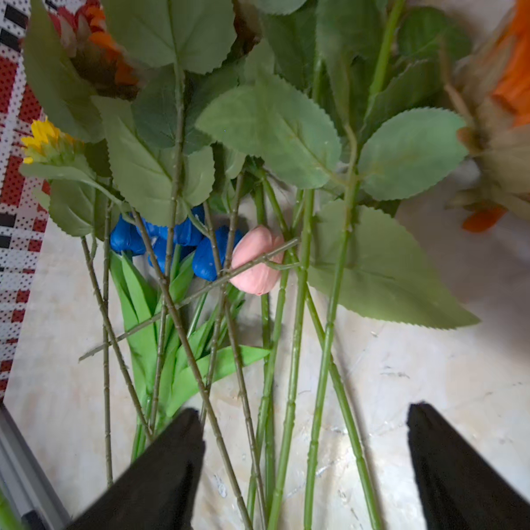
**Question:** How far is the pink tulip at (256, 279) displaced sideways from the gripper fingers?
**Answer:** Around 3.2 cm to the left.

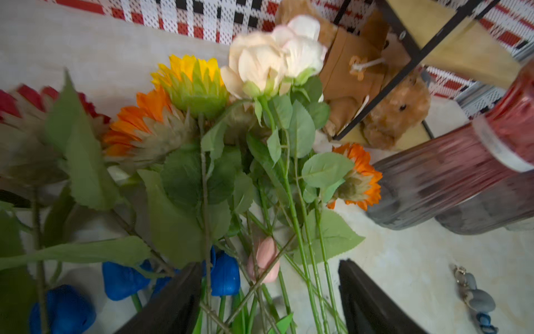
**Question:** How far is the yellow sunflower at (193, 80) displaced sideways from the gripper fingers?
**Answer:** Around 7.5 cm to the left.

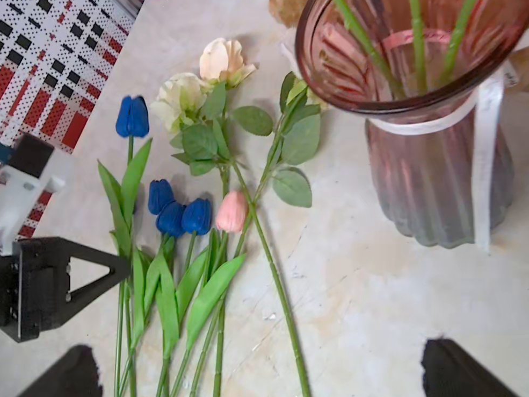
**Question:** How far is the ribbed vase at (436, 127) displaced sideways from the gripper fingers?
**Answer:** Around 8.8 cm to the right.

